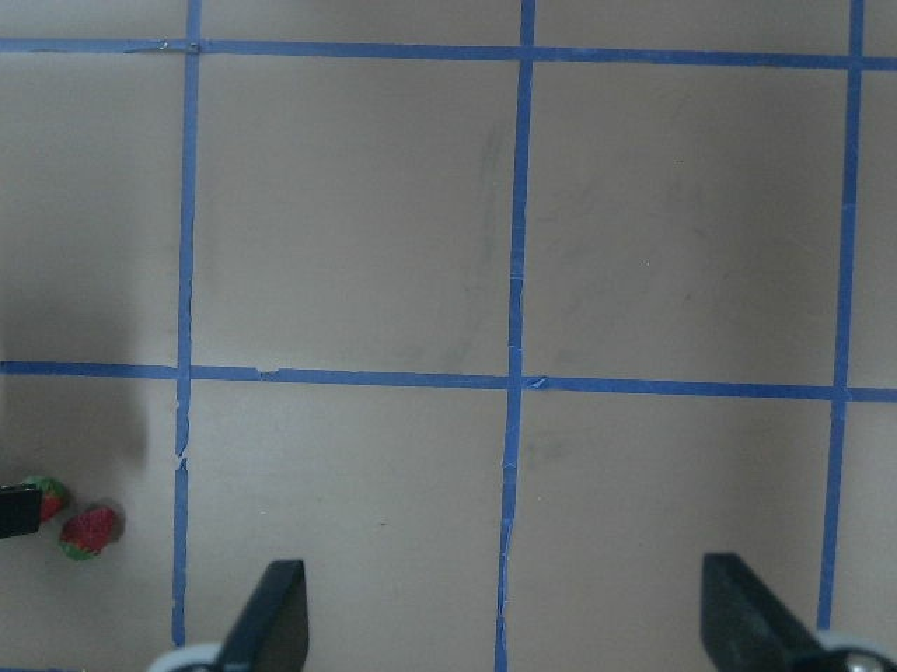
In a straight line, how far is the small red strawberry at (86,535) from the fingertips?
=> That's about 41.3 centimeters.
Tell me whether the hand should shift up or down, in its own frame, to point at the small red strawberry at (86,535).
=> You'd move down.
